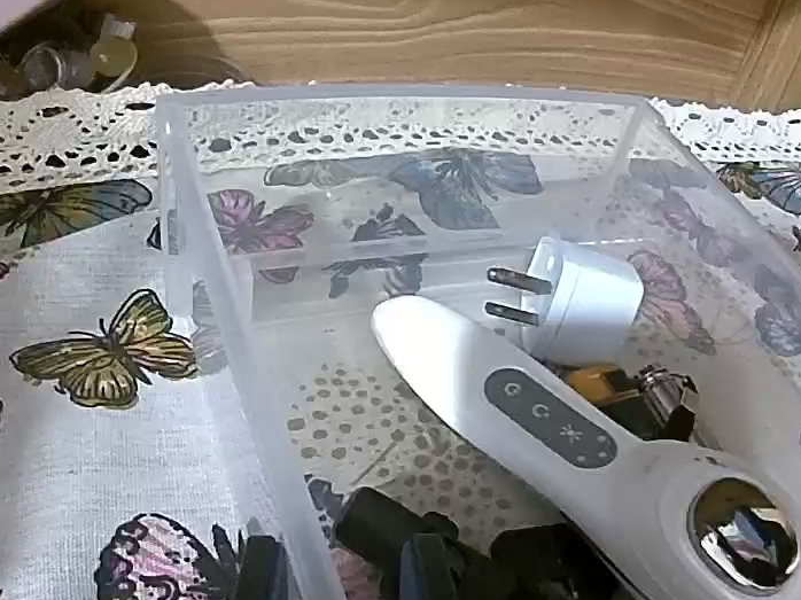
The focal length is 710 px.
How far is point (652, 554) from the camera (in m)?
0.15
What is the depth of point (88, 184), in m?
0.24
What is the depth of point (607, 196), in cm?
23.6
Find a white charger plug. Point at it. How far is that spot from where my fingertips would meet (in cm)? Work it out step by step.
Where the fingertips would meet: pixel (346, 566), depth ≈ 13.1 cm
White charger plug: pixel (581, 300), depth ≈ 20.6 cm
Ahead = object depth − fingertip depth = 20.6 − 13.1 = 7.5 cm
Right of the fingertips ≈ 7.1 cm
Down from the fingertips ≈ -6.0 cm
Straight-line distance = √(ahead² + right² + down²) = √(7.5² + 7.1² + (-6.0)²) = 11.9 cm
